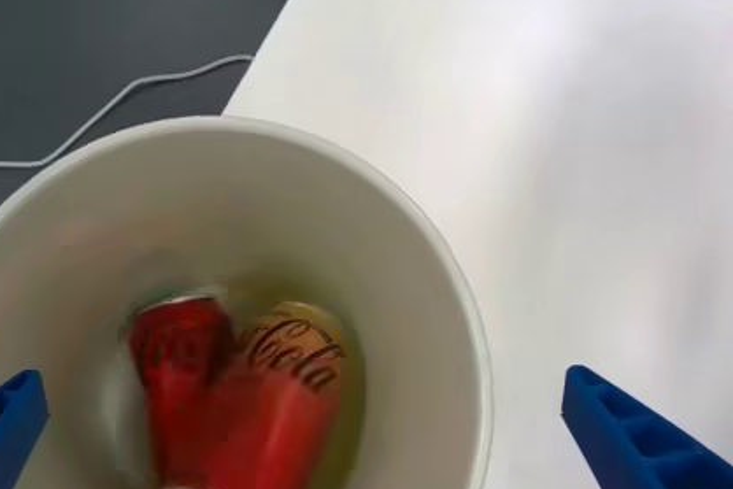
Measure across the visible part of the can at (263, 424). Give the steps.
Actual span ≈ 6.4 cm
Edges: (207, 402), (321, 447)
Apparent span = √((321 − 207)² + (447 − 402)²) = 123 px
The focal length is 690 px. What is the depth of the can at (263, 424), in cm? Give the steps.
Distance = focal length × actual span ÷ apparent span = 690 × 6.4 ÷ 123 = 35.9 cm
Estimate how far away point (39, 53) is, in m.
1.388
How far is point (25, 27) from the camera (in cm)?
140.5
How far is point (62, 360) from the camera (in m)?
0.349
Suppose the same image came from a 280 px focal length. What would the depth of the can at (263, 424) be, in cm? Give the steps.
Distance = focal length × actual span ÷ apparent span = 280 × 6.4 ÷ 123 = 14.6 cm
